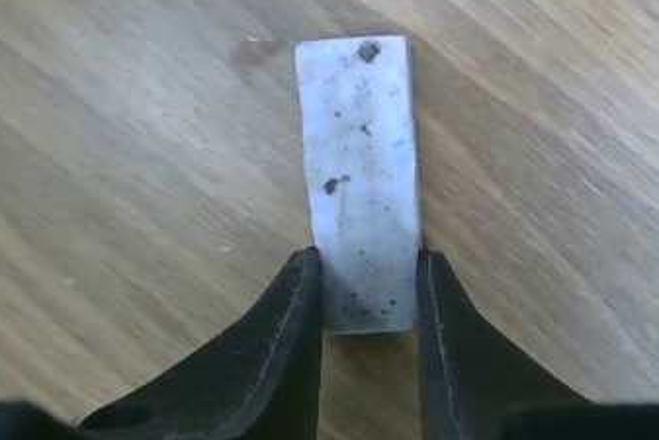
Quick one: is the speckled eraser at <354, 87> under 0.34 inches wide? True or false? false
Measure longest side of the speckled eraser at <354, 87>. Report lengths in inches. Round it. Digits only. 2
